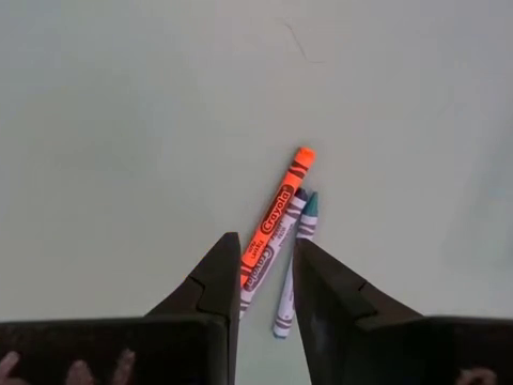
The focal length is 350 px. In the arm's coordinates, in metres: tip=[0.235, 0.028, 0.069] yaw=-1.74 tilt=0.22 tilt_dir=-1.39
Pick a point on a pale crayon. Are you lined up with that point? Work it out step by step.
Pale crayon: at (266, 260)
Going straight down, the gripper lands at: (225, 187)
Error right in the image ~ 0.023 m
Error up in the image ~ -0.043 m
Image right, in the arm's axes = (cos(yaw), sin(yaw)) = (cos(-1.74), sin(-1.74)) = (-0.168, -0.986)
Image up, in the arm's axes = (-sin(yaw), cos(yaw)) = (0.986, -0.168)
Move = error right * image right + error up * image up = 0.023 * (-0.168, -0.986) + (-0.043) * (0.986, -0.168) = (-0.046, -0.015) m
Goal = tip + move = (0.235, 0.028) + (-0.046, -0.015) = (0.189, 0.013) m
Distance to move = sqrt((-0.046)**2 + (-0.015)**2) = 0.048 m
Lined up (within 0.02 m)? 0.048 >= 0.02, so no
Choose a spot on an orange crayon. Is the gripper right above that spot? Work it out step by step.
Orange crayon: at (304, 158)
Going straight down, the gripper lands at: (225, 187)
Error right in the image ~ 0.041 m
Error up in the image ~ 0.015 m
Image right, in the arm's axes = (cos(yaw), sin(yaw)) = (cos(-1.74), sin(-1.74)) = (-0.168, -0.986)
Image up, in the arm's axes = (-sin(yaw), cos(yaw)) = (0.986, -0.168)
Move = error right * image right + error up * image up = 0.041 * (-0.168, -0.986) + 0.015 * (0.986, -0.168) = (0.008, -0.043) m
Goal = tip + move = (0.235, 0.028) + (0.008, -0.043) = (0.243, -0.015) m
Distance to move = sqrt(0.008**2 + (-0.043)**2) = 0.044 m
Lined up (within 0.02 m)? 0.044 >= 0.02, so no
